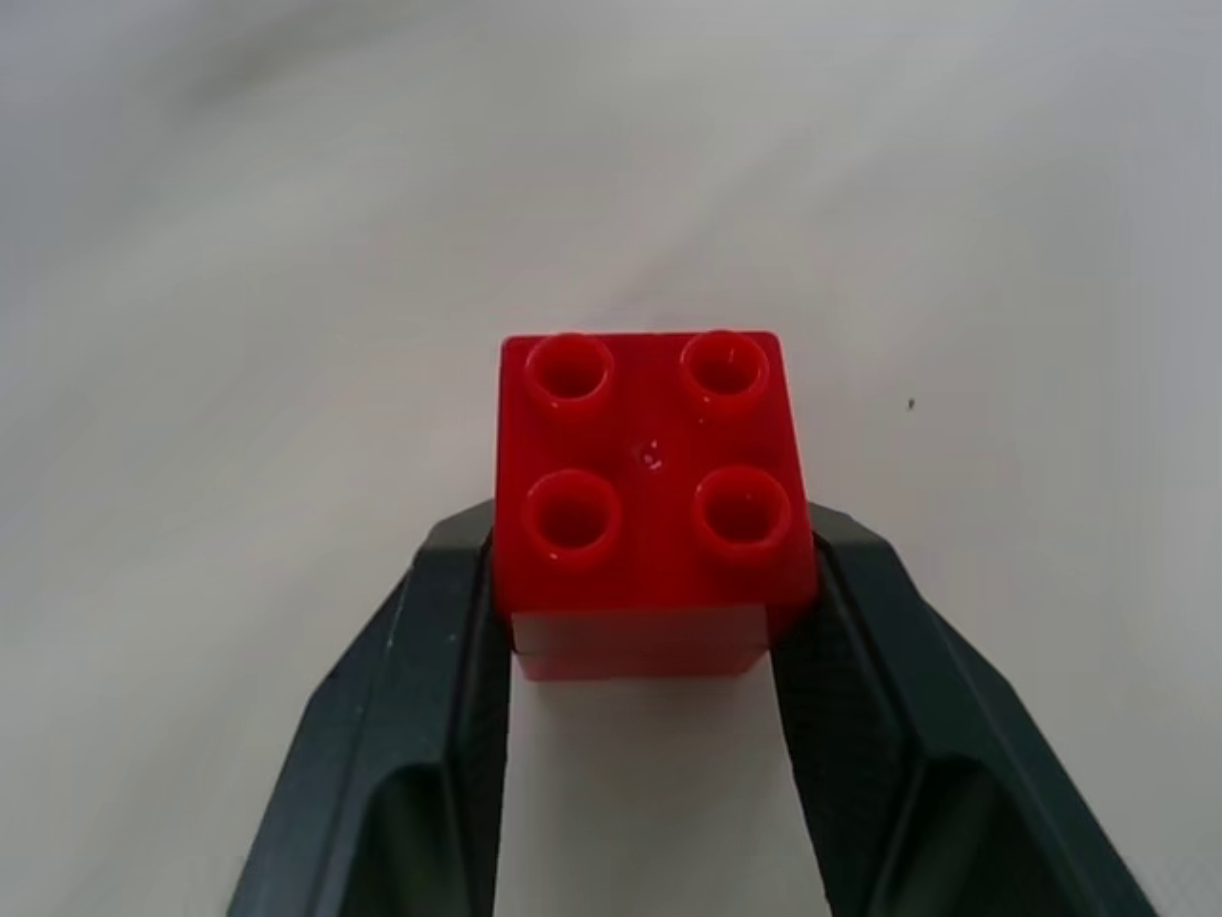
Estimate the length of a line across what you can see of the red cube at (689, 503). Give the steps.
True size ≈ 3.0 cm
Opposite edges: (498, 506), (805, 502)
Size in pixels = √((805 - 498)² + (506 - 502)²) = 307 px
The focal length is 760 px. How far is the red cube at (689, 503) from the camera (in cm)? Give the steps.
Depth = focal length × true size / size in pixels = 760 × 3.0 / 307 = 7.4 cm
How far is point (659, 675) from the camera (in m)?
0.088
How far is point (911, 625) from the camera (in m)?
0.065
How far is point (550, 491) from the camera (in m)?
0.072
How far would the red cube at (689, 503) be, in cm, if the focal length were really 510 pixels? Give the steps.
Depth = focal length × true size / size in pixels = 510 × 3.0 / 307 = 5.0 cm
